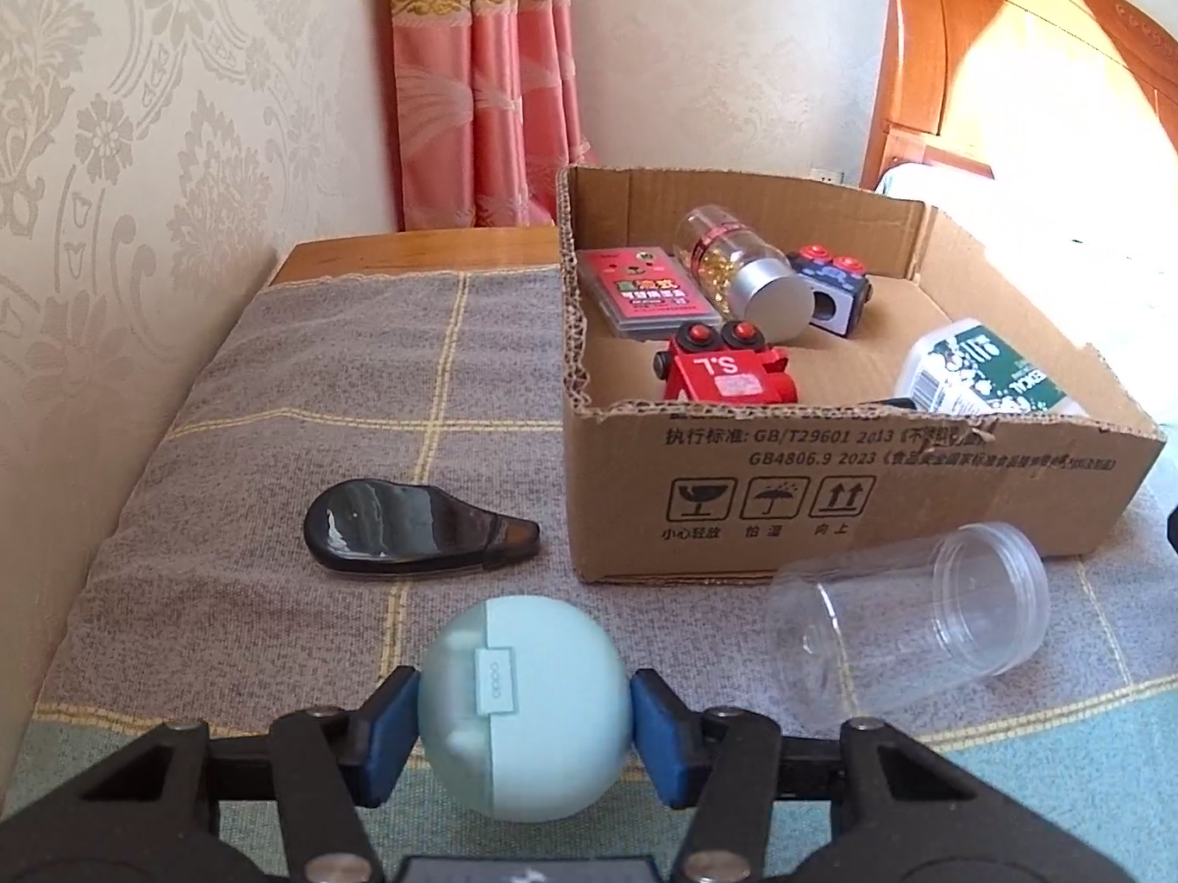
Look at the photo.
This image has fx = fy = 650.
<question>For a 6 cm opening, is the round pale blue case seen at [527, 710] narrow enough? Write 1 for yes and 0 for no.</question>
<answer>1</answer>
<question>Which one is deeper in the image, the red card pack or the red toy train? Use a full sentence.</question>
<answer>Comparing the red card pack and the red toy train, the more distant object is the red card pack.</answer>
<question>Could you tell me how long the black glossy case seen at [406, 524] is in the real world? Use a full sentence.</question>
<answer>In real life, the black glossy case seen at [406, 524] is about 8.9 cm long.</answer>
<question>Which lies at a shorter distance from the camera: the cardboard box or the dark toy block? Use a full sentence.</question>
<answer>Weighing the cardboard box against the dark toy block for camera distance, the nearer is the cardboard box.</answer>
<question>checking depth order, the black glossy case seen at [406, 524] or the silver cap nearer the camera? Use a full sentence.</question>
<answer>The nearer to the camera, of the black glossy case seen at [406, 524] and the silver cap, is the black glossy case.</answer>
